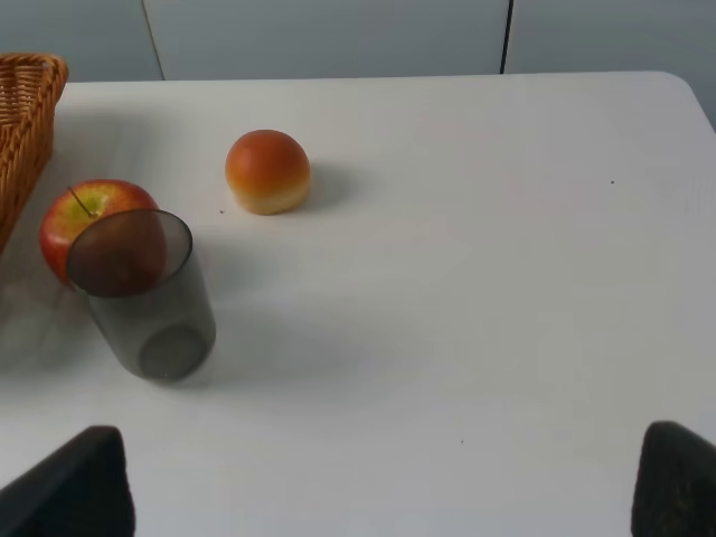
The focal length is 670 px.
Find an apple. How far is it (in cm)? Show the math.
Position in the image: (88, 204)
Endpoints: (43, 258), (129, 184)
Size in pixels = √((129 - 43)² + (258 - 184)²) = 113 px
Real size ≈ 7.3 cm
Distance = focal length × real size / size in pixels = 670 × 7.3 / 113 = 43.3 cm
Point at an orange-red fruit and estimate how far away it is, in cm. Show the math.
Position in the image: (266, 170)
Endpoints: (226, 172), (310, 172)
Size in pixels = 310 - 226 = 84 px
Real size ≈ 6.5 cm
Distance = focal length × real size / size in pixels = 670 × 6.5 / 84 = 51.8 cm
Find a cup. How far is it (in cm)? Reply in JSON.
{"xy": [151, 295], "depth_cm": 36.1}
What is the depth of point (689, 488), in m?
0.100
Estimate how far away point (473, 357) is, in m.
0.438
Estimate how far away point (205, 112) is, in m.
0.633
